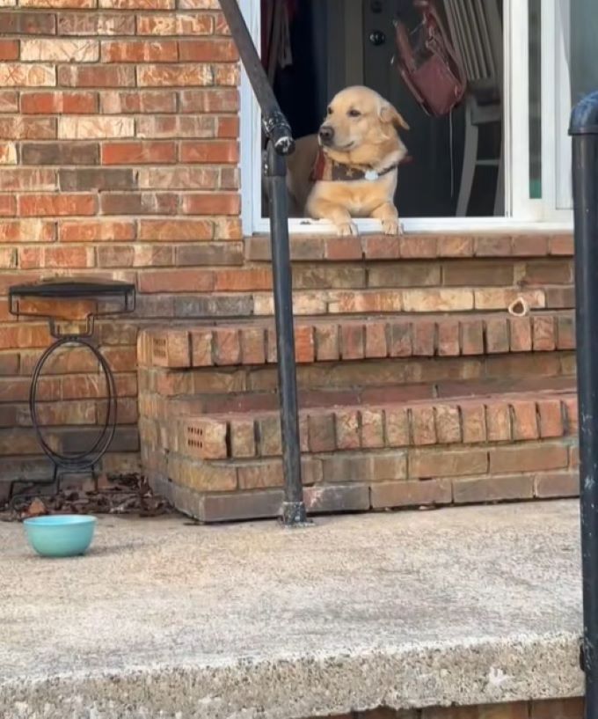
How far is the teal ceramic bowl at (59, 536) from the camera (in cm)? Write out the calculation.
Opposite edges: (24, 530), (95, 530)
True span ≈ 18.1 cm
Apparent span = 95 − 24 = 71 px
Focal length ≈ 1300 px
Distance = focal length × true span / apparent span = 1300 × 18.1 / 71 = 331.4 cm
